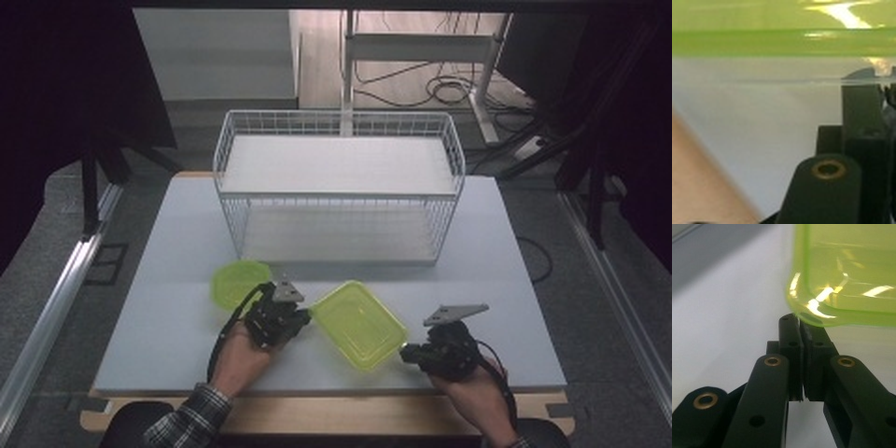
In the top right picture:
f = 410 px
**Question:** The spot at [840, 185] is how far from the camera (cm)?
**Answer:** 6.6 cm

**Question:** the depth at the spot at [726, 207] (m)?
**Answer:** 0.143 m

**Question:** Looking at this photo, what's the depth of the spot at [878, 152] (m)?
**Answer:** 0.075 m

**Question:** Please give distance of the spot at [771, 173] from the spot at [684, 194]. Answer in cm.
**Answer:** 3.1 cm

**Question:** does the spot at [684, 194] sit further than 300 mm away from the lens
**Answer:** no

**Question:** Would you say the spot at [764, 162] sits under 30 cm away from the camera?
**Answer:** yes

